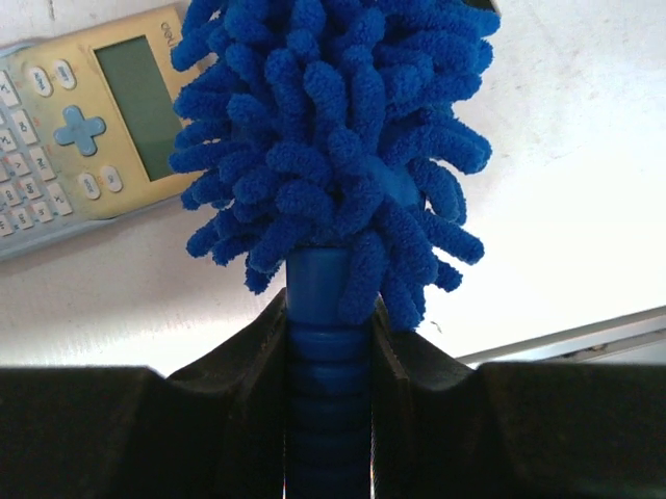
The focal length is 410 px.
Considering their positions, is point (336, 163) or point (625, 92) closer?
point (336, 163)

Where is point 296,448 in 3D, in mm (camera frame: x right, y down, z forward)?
(-10, 52, 106)

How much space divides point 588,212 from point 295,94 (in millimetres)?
225

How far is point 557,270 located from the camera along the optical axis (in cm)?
25.2

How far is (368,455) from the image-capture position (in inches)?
4.27

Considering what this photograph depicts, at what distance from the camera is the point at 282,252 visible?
0.102 meters

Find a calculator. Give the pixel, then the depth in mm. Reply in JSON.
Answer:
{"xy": [73, 135], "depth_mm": 175}

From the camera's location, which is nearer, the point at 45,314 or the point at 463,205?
the point at 463,205

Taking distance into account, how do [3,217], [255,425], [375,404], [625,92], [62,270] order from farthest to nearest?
[625,92]
[62,270]
[3,217]
[375,404]
[255,425]

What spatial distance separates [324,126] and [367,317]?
1.90 inches

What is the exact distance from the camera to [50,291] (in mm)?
200

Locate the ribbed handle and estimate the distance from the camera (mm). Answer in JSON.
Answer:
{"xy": [326, 353], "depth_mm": 104}

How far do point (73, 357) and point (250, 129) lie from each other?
0.176m

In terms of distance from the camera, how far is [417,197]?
110 millimetres

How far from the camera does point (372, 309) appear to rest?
10.3cm

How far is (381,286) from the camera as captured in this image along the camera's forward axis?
0.107 metres

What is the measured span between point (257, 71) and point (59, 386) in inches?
3.48

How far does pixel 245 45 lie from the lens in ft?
0.334

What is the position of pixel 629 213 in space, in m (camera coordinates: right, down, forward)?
(0.186, -0.022, 0.255)
